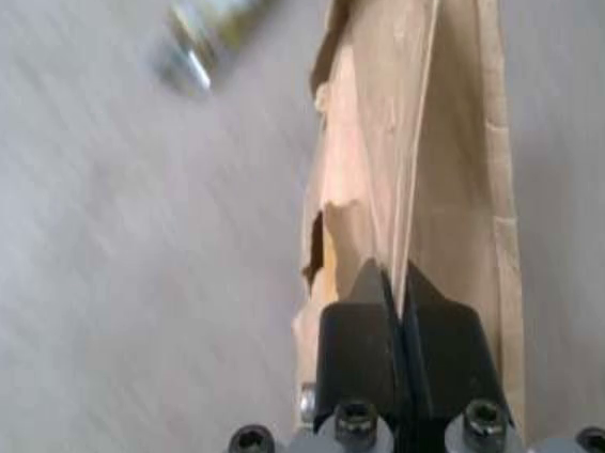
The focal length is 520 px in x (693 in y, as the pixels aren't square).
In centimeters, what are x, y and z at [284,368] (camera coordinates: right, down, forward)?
(-1.0, 6.5, 31.7)

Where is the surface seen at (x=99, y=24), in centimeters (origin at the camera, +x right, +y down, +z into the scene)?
(-17.1, -12.8, 46.7)

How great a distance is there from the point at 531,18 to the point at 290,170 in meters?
0.184

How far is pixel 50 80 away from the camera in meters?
0.460

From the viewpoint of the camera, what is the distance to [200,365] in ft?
1.080

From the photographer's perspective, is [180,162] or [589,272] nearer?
[589,272]

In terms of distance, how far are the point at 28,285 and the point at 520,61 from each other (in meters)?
0.362

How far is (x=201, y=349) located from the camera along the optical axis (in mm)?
333

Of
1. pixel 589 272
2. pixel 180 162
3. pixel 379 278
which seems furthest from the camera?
pixel 180 162

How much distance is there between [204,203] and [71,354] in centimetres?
11.6

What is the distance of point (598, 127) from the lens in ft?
1.044

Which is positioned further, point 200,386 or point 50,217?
point 50,217

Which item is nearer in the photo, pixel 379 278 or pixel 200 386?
pixel 379 278

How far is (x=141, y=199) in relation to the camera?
387 mm

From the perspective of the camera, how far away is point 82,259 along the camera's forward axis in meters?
0.381

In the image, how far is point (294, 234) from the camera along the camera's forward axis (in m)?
0.347

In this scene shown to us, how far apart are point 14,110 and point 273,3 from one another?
0.229 metres

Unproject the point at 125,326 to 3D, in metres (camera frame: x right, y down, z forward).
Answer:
(-0.116, 0.050, 0.351)

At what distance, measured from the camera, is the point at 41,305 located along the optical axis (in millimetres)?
375

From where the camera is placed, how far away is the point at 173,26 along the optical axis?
437 mm

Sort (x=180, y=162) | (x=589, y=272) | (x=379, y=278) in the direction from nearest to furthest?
1. (x=379, y=278)
2. (x=589, y=272)
3. (x=180, y=162)

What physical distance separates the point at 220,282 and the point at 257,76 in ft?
0.407

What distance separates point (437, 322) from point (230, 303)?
0.237 metres
